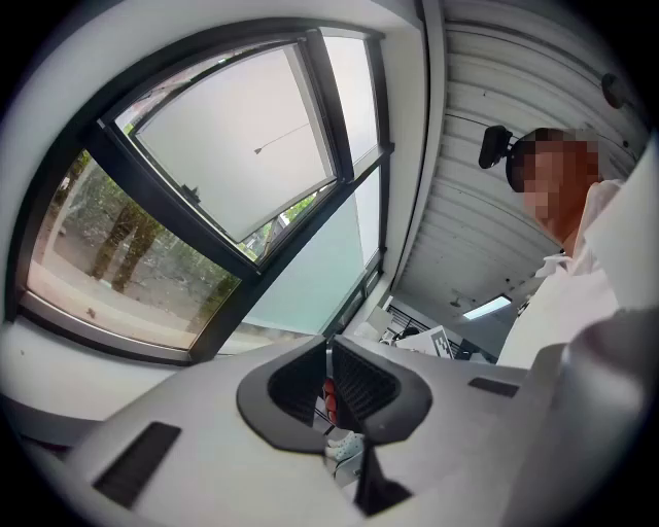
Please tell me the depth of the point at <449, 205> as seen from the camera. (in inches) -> roughly 60.2 inches
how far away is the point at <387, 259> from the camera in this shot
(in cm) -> roughly 293.7 centimetres
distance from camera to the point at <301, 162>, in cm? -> roughly 80.2 centimetres
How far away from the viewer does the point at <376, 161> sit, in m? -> roughly 1.052 metres
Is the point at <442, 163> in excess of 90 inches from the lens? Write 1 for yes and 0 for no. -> 0
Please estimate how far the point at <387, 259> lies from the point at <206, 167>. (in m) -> roughly 2.982 metres
